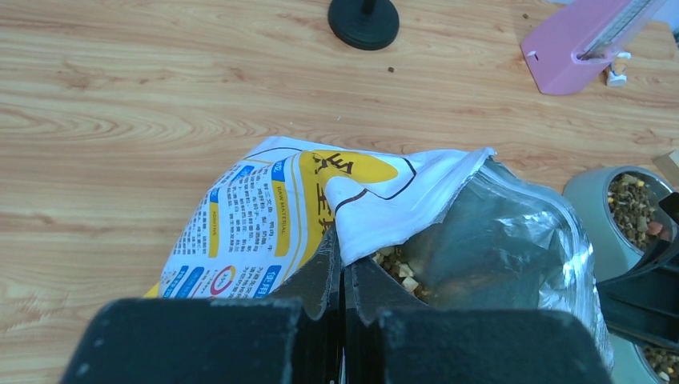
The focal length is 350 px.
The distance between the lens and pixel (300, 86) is 469 millimetres.
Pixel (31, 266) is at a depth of 339 millimetres.
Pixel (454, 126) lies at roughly 499 millimetres from the camera.
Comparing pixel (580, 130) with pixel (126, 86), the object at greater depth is pixel (580, 130).
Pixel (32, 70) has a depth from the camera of 402 millimetres.
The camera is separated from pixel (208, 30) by 469 millimetres.
